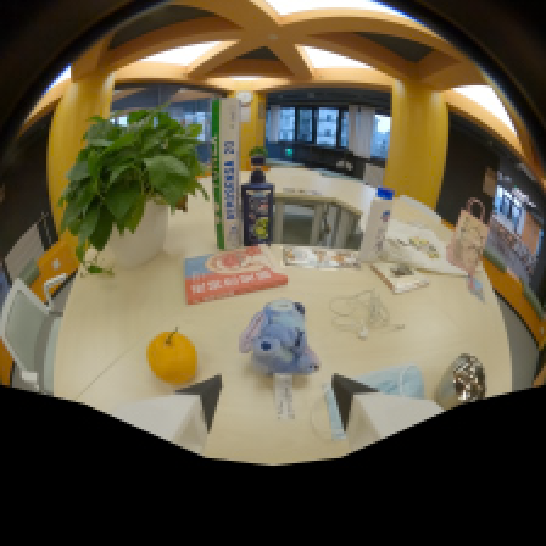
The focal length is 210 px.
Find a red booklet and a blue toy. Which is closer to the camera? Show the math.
Red booklet: pixel (208, 276), depth ≈ 44.0 cm
Blue toy: pixel (276, 337), depth ≈ 26.1 cm
Depths: 26.1 < 44.0
Answer: blue toy
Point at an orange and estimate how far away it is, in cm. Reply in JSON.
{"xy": [171, 354], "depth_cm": 23.9}
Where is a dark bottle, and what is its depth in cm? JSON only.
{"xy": [257, 196], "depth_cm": 47.2}
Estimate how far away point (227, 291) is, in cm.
41.1
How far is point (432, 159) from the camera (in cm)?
184.7
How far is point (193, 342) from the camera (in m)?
0.323
